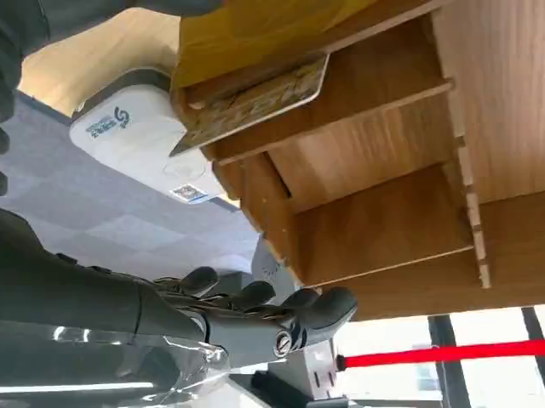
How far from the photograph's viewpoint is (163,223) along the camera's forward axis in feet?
7.362

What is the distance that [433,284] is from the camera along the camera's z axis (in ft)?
0.728

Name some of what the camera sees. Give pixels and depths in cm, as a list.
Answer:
- white card reader [137, 136]: 23.2 cm

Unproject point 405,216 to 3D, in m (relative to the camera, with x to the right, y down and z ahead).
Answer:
(0.075, 0.007, 0.210)

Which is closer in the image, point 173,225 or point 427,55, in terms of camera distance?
point 427,55

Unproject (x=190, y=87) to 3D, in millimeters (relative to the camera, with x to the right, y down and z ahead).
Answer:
(-35, -49, 154)

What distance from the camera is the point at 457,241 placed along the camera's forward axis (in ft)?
0.624

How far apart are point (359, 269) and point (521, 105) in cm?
11.4

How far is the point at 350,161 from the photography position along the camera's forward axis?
218 mm

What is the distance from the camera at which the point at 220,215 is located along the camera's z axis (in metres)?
2.195

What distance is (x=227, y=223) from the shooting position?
2.308m

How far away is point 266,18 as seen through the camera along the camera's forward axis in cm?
14.7

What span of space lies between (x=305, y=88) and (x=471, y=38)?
0.099 metres

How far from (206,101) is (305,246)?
0.122 metres

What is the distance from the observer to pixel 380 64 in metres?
0.147

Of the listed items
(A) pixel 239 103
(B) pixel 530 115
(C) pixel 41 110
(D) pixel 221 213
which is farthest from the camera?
(D) pixel 221 213

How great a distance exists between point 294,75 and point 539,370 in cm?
353.7

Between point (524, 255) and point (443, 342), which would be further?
point (443, 342)
